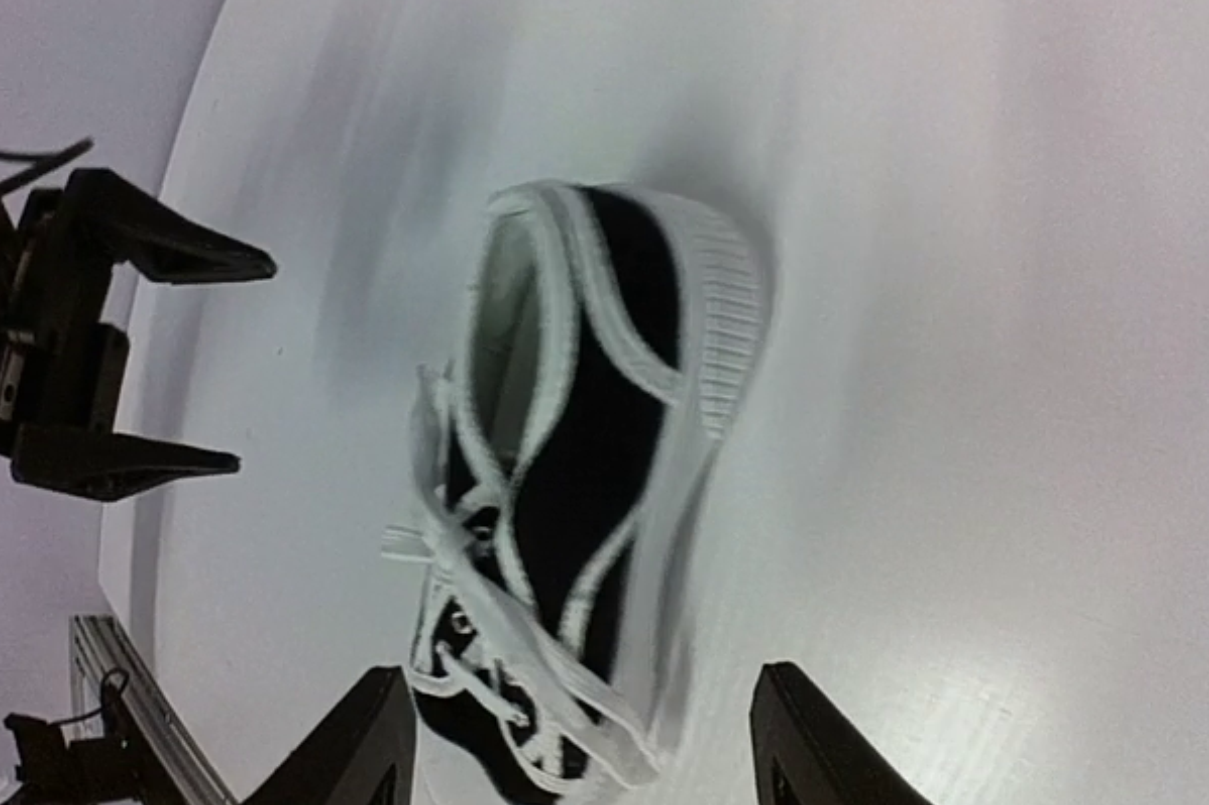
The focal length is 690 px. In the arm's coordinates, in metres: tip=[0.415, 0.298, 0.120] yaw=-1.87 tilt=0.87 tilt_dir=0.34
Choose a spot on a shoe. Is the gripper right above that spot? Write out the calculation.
Shoe: at (612, 408)
Going straight down, the gripper lands at: (825, 583)
Error right in the picture ≈ -0.037 m
Error up in the picture ≈ 0.052 m
Picture right, in the arm's axes = (cos(yaw), sin(yaw)) = (cos(-1.87), sin(-1.87)) = (-0.295, -0.956)
Picture up, in the arm's axes = (-sin(yaw), cos(yaw)) = (0.956, -0.295)
Move = error right × picture right + error up × picture up = -0.037 × (-0.295, -0.956) + 0.052 × (0.956, -0.295) = (0.061, 0.020) m
Goal = tip + move = (0.415, 0.298) + (0.061, 0.020) = (0.476, 0.318) m
Length of the move = √(0.061² + 0.020²) = 0.064 m
Lined up (within 0.02 m)? 0.064 ≥ 0.02, so no
